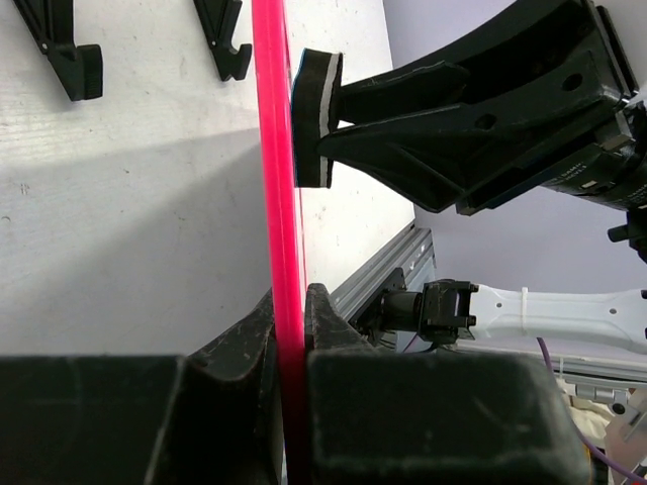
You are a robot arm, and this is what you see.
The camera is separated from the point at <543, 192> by 71.8 cm.
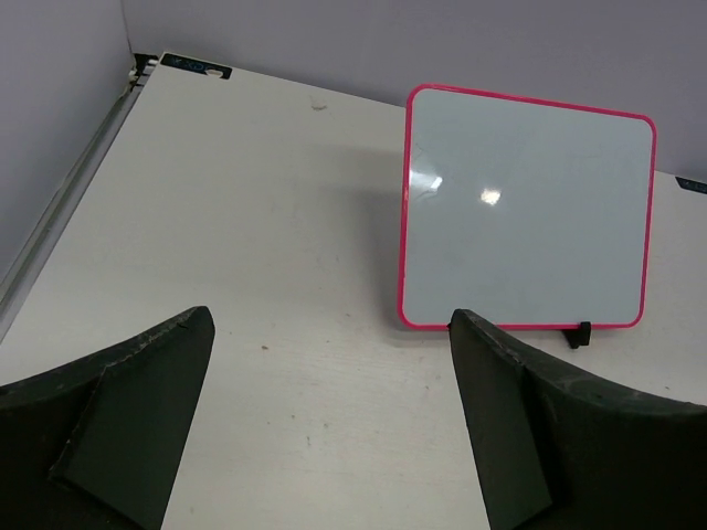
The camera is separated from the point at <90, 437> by 8.0 cm.
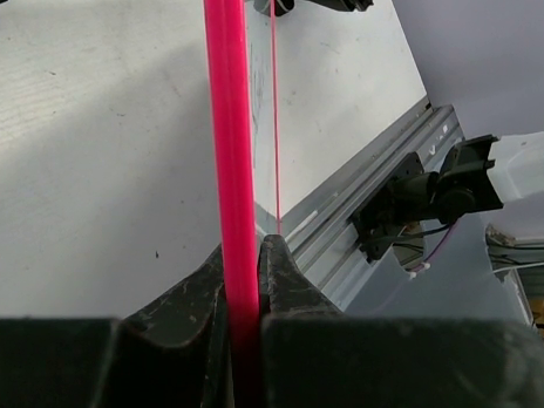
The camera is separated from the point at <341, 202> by 55.9 cm.
